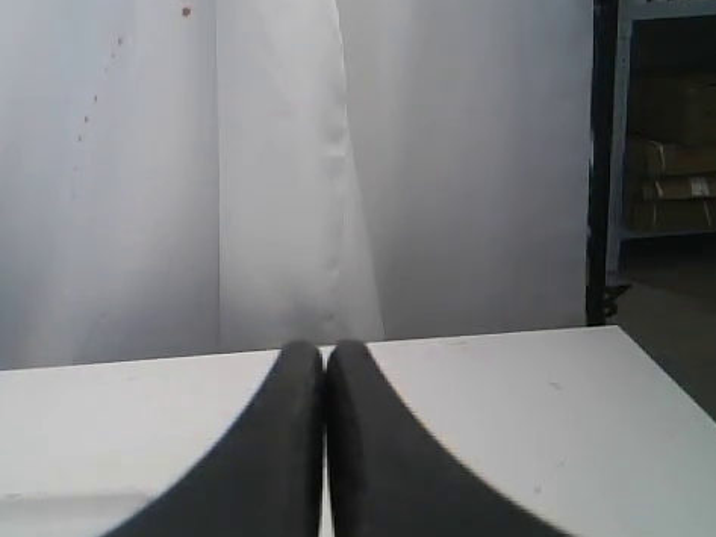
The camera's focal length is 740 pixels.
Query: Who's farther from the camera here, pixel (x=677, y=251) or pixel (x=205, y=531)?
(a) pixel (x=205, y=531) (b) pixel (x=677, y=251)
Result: (b) pixel (x=677, y=251)
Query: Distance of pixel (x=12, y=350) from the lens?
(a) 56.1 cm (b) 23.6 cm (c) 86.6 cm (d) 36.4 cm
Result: (c) 86.6 cm
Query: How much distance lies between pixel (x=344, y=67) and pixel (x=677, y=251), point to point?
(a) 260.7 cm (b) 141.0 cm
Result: (a) 260.7 cm
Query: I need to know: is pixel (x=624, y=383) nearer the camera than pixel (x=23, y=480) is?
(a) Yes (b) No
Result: (b) No
